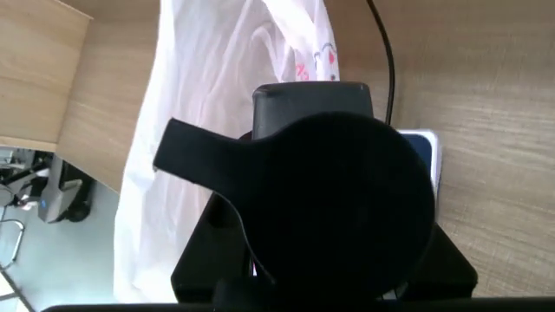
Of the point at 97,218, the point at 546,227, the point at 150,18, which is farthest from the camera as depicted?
the point at 97,218

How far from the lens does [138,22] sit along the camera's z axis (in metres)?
0.565

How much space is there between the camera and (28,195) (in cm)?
174.9

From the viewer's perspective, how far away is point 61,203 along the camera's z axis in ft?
5.407

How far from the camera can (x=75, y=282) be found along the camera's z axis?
176.8 centimetres

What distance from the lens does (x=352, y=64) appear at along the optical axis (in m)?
0.309

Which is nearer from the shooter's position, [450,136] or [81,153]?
[450,136]

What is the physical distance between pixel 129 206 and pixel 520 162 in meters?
0.345

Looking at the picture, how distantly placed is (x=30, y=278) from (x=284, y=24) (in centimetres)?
276.0

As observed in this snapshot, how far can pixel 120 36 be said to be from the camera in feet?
1.932

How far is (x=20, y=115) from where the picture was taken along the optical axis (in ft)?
1.954

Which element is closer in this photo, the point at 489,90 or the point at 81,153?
the point at 489,90

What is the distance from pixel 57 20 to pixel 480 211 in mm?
809

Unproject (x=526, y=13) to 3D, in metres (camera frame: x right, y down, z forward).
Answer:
(0.217, -0.123, 0.245)

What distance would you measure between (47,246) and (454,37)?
8.694ft

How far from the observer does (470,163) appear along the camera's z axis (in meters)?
0.246

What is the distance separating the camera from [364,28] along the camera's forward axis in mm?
311

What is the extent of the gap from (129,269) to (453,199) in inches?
12.00

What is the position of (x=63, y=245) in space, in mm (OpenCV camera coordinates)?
(-1448, 620, 1917)

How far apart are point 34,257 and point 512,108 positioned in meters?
2.859

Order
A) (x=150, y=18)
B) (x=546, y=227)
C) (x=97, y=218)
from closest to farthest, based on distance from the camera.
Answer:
1. (x=546, y=227)
2. (x=150, y=18)
3. (x=97, y=218)

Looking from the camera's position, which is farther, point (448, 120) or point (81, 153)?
point (81, 153)

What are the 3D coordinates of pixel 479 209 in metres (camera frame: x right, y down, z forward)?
(0.171, 0.046, 0.238)
